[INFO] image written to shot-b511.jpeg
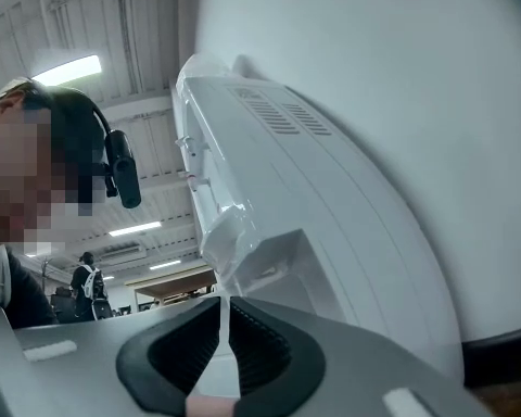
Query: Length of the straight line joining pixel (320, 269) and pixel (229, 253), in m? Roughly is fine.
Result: 0.11 m.
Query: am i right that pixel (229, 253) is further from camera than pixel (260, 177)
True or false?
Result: True.
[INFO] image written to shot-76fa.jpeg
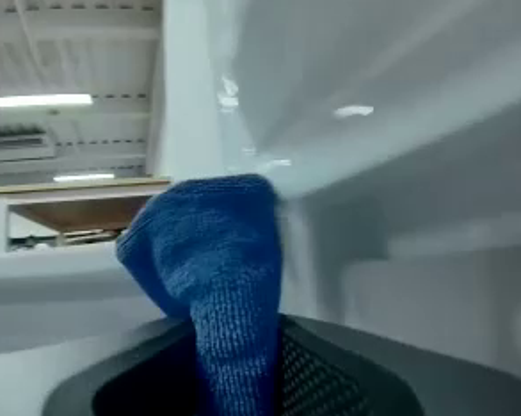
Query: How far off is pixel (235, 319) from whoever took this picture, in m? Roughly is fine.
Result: 0.09 m.
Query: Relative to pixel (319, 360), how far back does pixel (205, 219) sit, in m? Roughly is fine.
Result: 0.03 m.
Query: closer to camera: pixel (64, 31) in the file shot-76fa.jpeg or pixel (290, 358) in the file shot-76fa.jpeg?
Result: Pixel (290, 358) in the file shot-76fa.jpeg.
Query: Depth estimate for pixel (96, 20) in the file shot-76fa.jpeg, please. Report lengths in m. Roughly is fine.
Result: 2.02 m.
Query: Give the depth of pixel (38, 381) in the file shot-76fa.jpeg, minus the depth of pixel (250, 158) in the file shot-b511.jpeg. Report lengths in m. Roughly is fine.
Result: -0.13 m.
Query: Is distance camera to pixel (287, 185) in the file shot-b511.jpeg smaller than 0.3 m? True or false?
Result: True.
